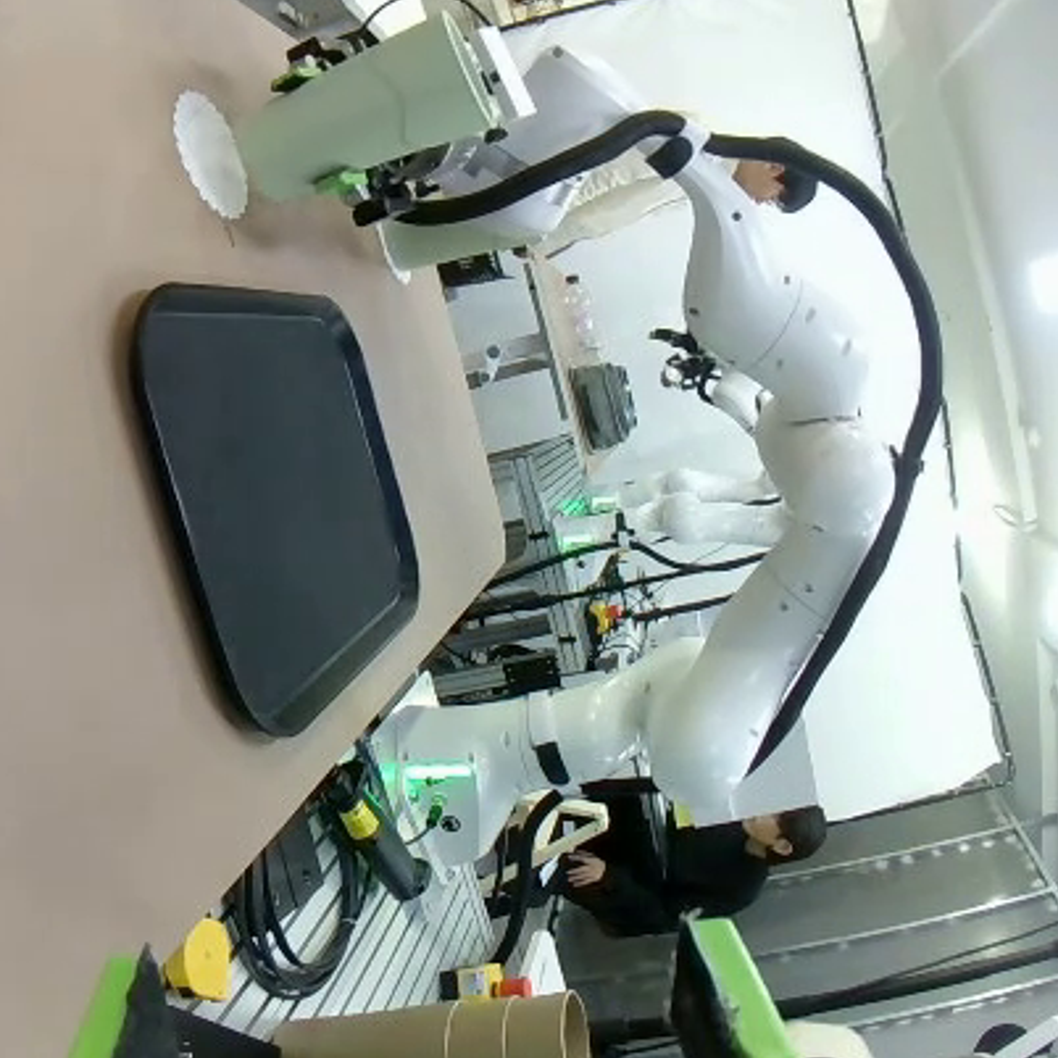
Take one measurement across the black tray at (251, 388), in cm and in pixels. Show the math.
True size ≈ 26.8 cm
Edges: (222, 288), (337, 691)
Size in pixels = √((337 - 222)² + (691 - 288)²) = 419 px
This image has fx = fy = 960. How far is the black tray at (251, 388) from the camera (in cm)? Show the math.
Depth = focal length × true size / size in pixels = 960 × 26.8 / 419 = 61.4 cm
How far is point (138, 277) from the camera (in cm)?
47.9
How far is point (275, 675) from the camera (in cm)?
55.5
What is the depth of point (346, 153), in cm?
57.9
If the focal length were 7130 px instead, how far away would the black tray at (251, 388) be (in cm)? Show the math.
Depth = focal length × true size / size in pixels = 7130 × 26.8 / 419 = 456.0 cm
